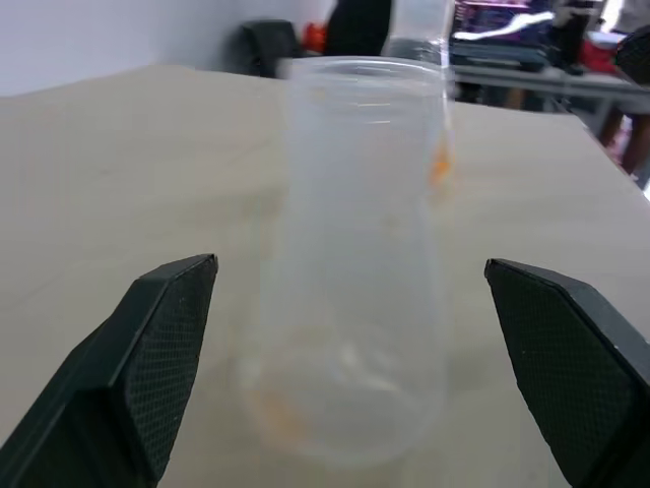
Which of pixel [600, 450] and pixel [197, 17] is at the front, depth-wise? Answer: pixel [600, 450]
Report the depth value at pixel [134, 285]. No need to be exact. Answer: roughly 3 inches
Estimate depth: pixel [190, 378]. No need to be exact. Answer: roughly 3 inches
How far is pixel [561, 369] from me, looking through this camera? No need to be exact. Answer: roughly 3 inches
Tell me the distance between the camera and pixel [576, 402]. No need to be exact. Answer: roughly 3 inches
